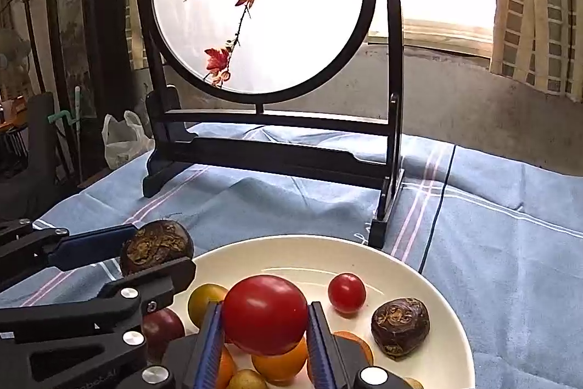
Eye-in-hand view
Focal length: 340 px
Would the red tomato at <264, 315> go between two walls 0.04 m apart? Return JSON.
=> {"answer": true}
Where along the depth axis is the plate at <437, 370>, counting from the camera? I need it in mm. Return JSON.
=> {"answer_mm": 195}
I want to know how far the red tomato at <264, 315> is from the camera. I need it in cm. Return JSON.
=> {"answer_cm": 10.6}
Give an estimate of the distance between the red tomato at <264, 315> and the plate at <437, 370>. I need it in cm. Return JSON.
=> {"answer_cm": 16.3}
